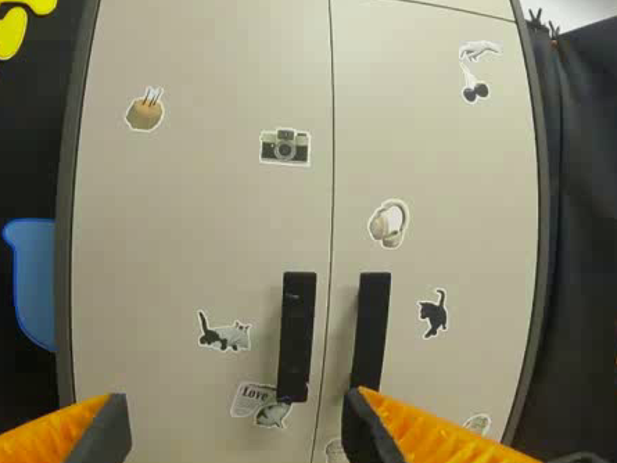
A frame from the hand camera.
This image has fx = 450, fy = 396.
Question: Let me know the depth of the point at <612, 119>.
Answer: 1068 mm.

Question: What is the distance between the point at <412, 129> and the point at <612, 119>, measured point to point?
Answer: 1051 mm.

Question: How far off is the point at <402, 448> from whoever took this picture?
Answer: 115 mm.

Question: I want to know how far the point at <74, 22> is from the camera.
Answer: 733 mm.

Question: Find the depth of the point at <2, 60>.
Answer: 683 mm.

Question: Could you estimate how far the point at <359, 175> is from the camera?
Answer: 438 mm.

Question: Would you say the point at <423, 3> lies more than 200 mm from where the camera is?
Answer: Yes.

